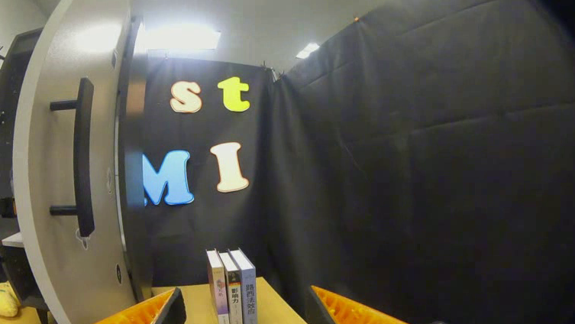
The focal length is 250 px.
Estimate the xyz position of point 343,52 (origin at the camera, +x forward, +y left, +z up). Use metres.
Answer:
(0.917, -0.253, 0.522)

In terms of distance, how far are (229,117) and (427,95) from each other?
0.943 metres

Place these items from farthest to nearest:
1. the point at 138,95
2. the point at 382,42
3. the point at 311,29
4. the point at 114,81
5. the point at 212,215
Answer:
the point at 311,29 → the point at 212,215 → the point at 382,42 → the point at 138,95 → the point at 114,81

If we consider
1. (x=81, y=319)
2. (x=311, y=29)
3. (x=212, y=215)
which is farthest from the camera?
(x=311, y=29)

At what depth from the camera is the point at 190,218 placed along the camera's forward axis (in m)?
0.983

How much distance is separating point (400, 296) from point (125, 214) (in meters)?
0.807

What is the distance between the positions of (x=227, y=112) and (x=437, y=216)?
42.68 inches

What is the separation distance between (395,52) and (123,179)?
0.888 metres

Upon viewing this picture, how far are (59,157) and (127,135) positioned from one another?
31.8 cm

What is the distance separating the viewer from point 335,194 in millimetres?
926

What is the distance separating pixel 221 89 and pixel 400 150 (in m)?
0.993

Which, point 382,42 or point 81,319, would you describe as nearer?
point 81,319

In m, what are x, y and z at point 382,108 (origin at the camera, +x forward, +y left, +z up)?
(0.757, -0.325, 0.206)

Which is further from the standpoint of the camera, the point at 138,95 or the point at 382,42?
the point at 382,42

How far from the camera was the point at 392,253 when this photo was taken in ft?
2.194

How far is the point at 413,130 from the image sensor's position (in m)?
0.655

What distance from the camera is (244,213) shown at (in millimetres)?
1089

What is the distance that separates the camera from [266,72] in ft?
4.762

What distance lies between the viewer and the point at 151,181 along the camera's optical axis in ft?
3.138

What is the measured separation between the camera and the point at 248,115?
4.191ft

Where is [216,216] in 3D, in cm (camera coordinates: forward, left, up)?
(103.3, 31.6, -27.8)

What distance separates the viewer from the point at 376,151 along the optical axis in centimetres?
77.7

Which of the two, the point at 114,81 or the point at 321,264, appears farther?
the point at 321,264
